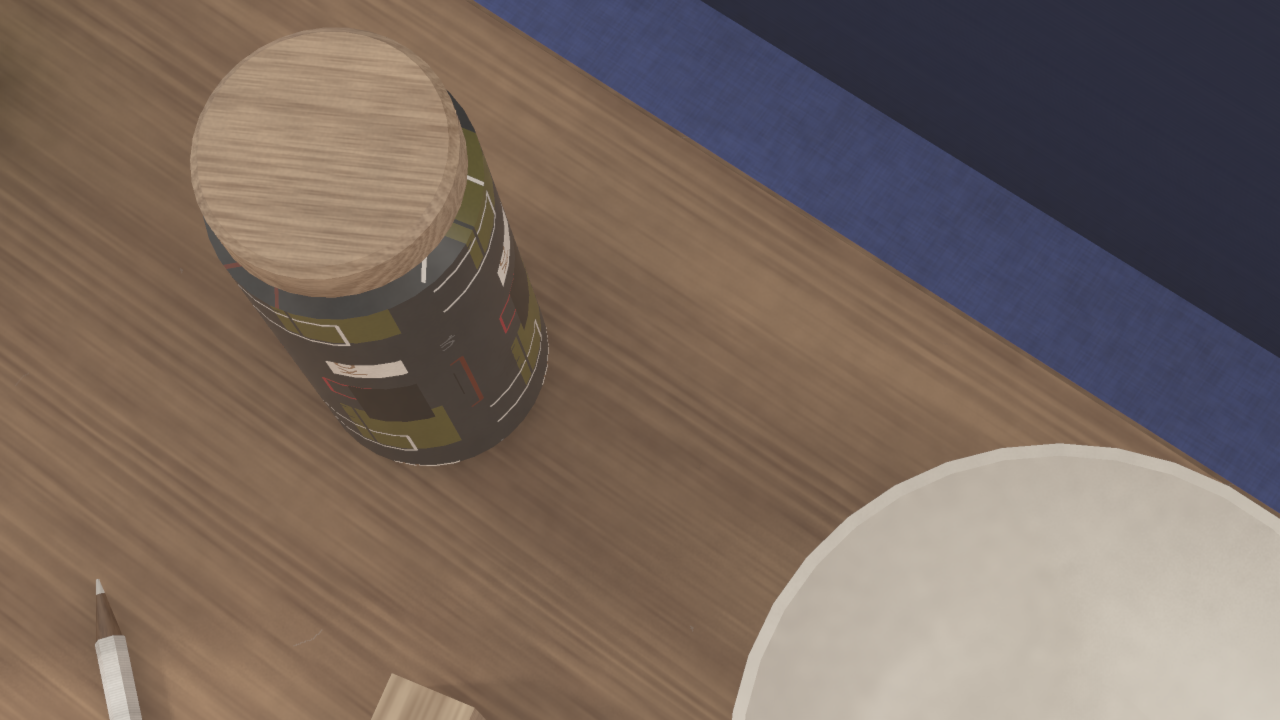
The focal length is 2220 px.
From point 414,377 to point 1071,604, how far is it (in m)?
0.174

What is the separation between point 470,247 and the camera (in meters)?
0.473

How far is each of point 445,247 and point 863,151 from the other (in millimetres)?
825

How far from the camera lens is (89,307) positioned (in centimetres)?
60.6

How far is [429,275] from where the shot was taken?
46.6cm

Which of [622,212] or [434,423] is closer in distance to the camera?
[434,423]

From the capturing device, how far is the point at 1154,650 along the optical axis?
548 mm

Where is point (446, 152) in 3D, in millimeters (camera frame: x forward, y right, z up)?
(454, -40, 42)

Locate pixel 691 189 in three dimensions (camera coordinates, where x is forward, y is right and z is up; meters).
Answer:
(0.603, 0.014, 0.046)

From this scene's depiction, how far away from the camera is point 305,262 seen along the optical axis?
17.67 inches

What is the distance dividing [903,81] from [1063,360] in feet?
0.580

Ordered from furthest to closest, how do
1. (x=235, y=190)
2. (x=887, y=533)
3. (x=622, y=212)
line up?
1. (x=622, y=212)
2. (x=887, y=533)
3. (x=235, y=190)

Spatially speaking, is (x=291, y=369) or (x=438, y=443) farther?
(x=291, y=369)

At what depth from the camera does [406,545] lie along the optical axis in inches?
22.79

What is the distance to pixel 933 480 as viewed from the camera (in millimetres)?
523

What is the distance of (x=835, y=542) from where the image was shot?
52.0 centimetres

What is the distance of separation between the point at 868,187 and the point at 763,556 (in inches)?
28.07
